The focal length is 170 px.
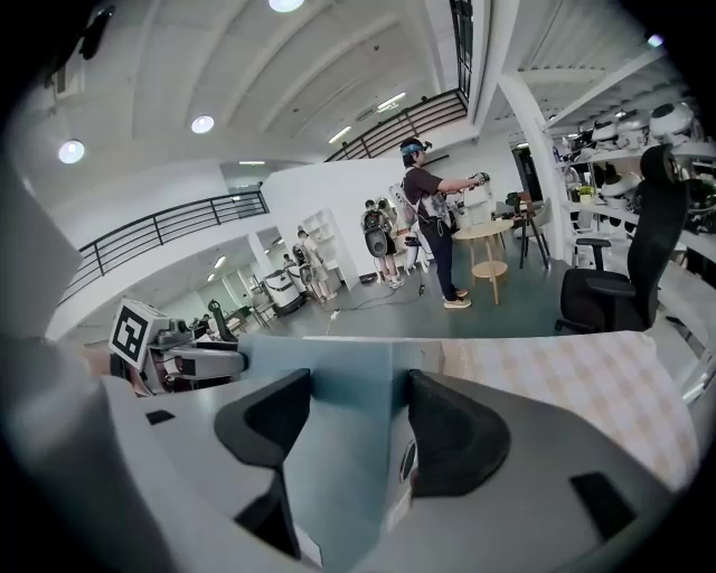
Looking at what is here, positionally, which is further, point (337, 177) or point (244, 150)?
point (244, 150)

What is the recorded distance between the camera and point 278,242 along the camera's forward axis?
6.10 metres

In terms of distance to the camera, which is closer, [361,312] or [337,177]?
[361,312]

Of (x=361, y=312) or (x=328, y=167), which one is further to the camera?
(x=328, y=167)

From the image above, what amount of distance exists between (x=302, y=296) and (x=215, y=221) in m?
2.80

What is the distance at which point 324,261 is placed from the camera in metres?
3.63

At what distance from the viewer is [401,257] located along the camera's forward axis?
9.332ft

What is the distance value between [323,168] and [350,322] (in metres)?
2.89

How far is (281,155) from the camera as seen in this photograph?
422.1 cm

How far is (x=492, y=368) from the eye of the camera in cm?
26.9

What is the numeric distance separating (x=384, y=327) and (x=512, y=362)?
5.141ft

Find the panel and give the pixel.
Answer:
(336,459)

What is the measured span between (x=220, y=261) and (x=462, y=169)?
695.8 centimetres

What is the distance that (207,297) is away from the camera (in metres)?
5.57

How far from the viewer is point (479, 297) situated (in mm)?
1517

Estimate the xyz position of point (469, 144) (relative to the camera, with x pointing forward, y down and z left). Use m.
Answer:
(2.907, -3.421, -2.580)

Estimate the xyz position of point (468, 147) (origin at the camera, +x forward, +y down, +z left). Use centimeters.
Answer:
(294.5, -337.2, -255.7)

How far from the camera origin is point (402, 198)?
53.20 inches
